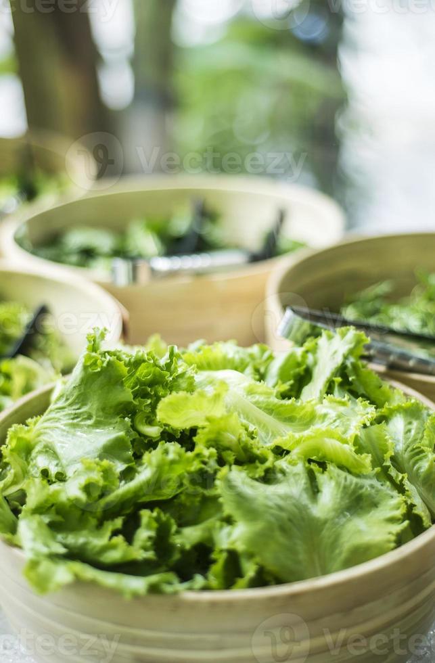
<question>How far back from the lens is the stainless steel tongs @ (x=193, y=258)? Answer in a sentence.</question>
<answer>That's 107.4 centimetres.</answer>
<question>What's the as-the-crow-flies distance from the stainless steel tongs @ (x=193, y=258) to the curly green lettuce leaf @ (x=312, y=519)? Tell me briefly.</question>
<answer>44.3 centimetres or so.</answer>
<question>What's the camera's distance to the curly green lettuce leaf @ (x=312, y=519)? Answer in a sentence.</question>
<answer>It's about 69.1 centimetres away.</answer>
